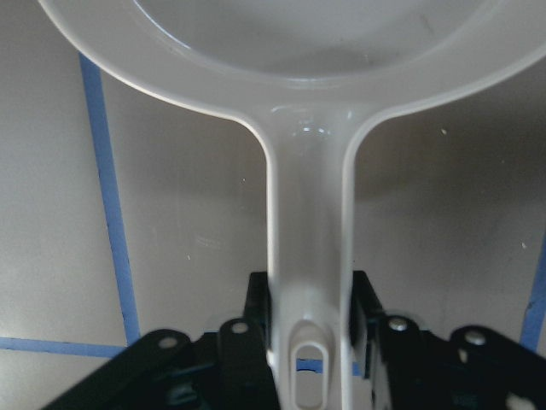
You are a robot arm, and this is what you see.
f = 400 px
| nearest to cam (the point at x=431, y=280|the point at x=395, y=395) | the point at x=395, y=395 |
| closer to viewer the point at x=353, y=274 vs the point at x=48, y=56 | the point at x=353, y=274 |
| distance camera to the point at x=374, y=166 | 20 centimetres |
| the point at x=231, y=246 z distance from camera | 23 centimetres |
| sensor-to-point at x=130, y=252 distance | 23 centimetres |
